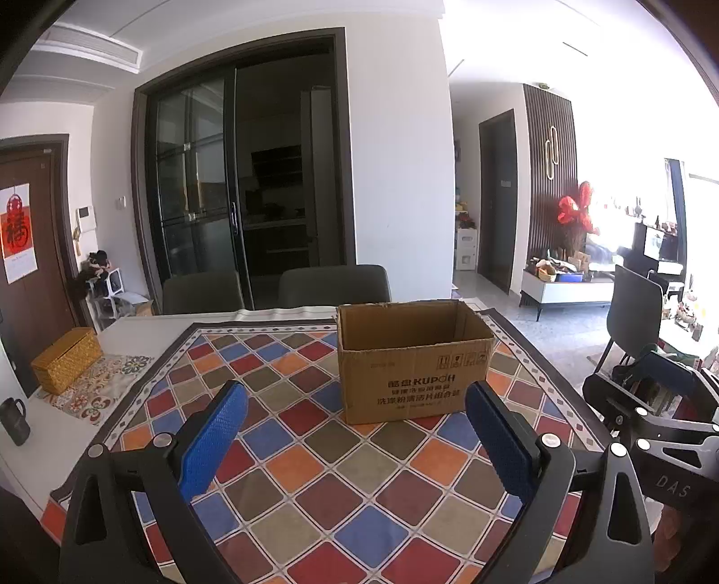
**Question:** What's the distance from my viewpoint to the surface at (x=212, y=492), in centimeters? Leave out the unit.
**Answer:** 28

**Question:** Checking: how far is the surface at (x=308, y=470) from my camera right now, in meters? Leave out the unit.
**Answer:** 0.34

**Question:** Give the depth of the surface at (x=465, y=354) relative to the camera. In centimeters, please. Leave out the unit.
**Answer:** 37

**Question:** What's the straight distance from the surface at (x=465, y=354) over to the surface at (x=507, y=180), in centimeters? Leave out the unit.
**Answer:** 312

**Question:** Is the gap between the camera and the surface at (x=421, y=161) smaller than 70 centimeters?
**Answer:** no

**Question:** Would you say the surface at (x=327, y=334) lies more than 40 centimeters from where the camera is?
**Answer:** yes

